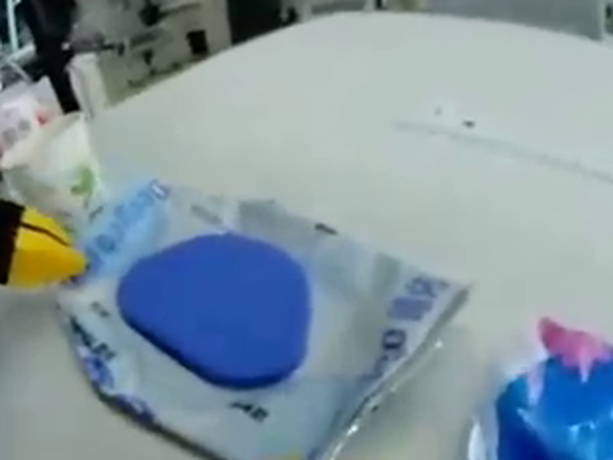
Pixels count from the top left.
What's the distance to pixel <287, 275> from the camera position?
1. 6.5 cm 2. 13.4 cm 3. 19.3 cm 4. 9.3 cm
3. 19.3 cm

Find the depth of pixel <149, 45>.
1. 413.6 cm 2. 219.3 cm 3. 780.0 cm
1. 413.6 cm

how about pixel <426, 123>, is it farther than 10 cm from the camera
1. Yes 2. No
1. Yes

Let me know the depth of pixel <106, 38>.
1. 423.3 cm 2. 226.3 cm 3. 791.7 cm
1. 423.3 cm

